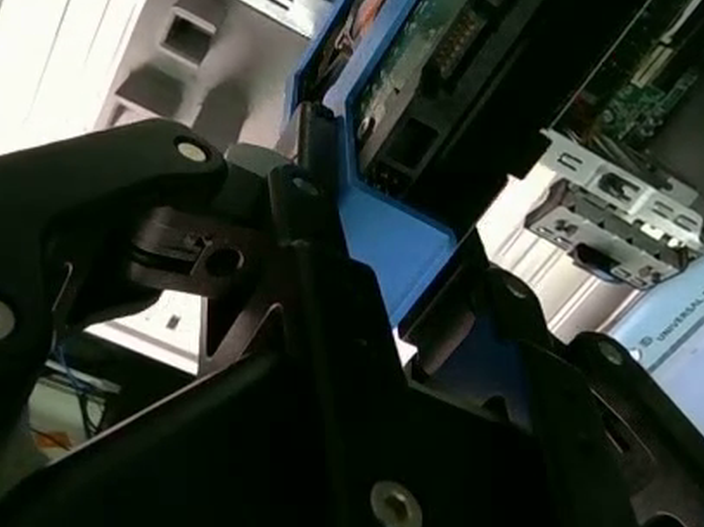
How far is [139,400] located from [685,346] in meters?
1.16

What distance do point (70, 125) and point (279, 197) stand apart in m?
0.42

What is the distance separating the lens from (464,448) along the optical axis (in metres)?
0.09

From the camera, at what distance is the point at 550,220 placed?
376 millimetres

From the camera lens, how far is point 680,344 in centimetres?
54.7

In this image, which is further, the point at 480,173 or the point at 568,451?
the point at 480,173

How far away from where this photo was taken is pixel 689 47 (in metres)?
0.44

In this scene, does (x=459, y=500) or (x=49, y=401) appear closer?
(x=459, y=500)

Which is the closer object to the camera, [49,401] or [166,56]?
[166,56]

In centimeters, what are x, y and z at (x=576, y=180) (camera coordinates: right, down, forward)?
(10.3, -3.8, 31.7)

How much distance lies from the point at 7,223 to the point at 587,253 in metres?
0.35

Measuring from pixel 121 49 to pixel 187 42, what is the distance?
0.07 meters

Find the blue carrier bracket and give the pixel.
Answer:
[383,256]

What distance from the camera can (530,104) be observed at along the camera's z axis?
0.12m

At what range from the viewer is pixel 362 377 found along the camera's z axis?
0.08m

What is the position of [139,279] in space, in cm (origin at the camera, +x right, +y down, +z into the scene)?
(-3.3, 0.2, 10.4)

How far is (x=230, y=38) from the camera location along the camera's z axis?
1.437 ft

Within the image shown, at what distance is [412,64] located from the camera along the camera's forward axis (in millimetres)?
134
